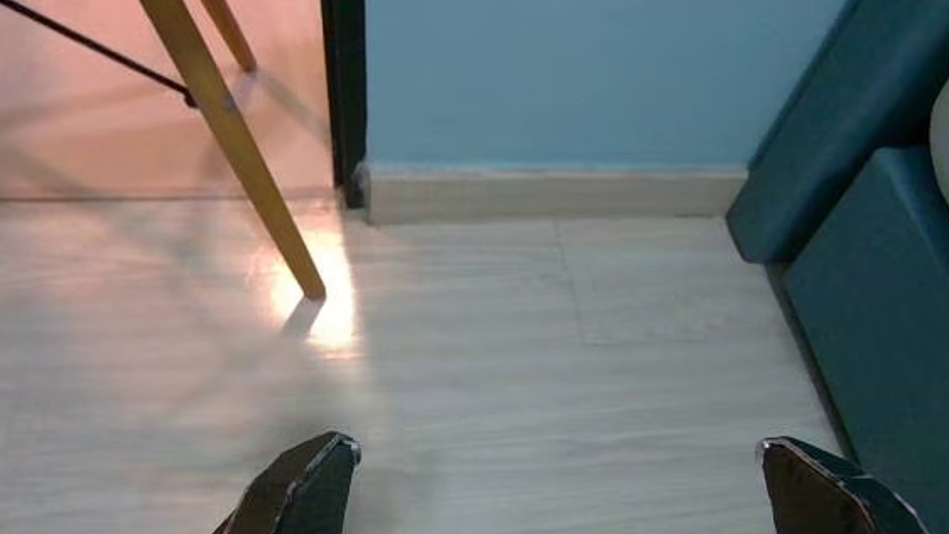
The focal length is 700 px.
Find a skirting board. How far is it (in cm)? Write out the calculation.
Pixel: (401, 196)
Endpoints: (368, 197), (733, 197)
Apparent size = 733 - 368 = 365 px
Real size ≈ 46.7 cm
Distance = focal length · real size / apparent size = 700 · 46.7 / 365 = 89.6 cm
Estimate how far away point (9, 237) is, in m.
0.765
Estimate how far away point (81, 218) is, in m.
0.788
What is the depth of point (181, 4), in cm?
52.5
